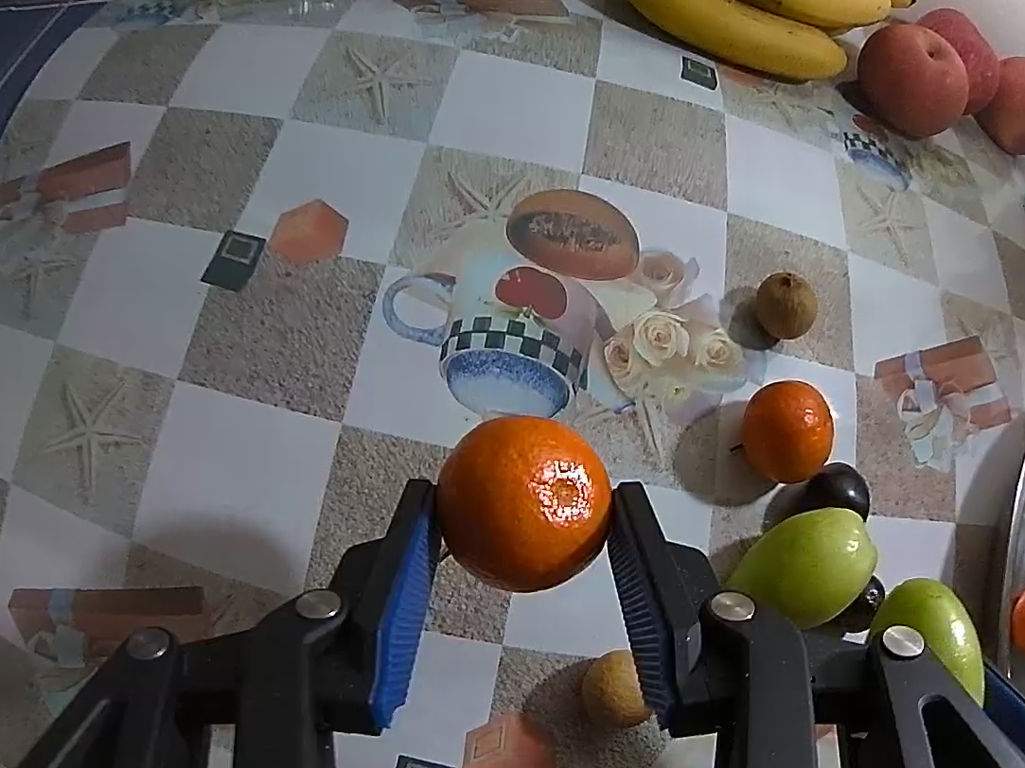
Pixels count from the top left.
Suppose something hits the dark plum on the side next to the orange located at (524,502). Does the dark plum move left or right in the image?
right

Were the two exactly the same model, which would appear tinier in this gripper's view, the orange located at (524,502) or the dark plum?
the dark plum

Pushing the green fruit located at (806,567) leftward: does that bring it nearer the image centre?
yes

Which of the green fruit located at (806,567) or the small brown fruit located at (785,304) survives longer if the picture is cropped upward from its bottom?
the small brown fruit

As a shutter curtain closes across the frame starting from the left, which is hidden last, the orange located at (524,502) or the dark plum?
the dark plum

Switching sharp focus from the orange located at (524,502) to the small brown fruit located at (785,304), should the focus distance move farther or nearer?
farther

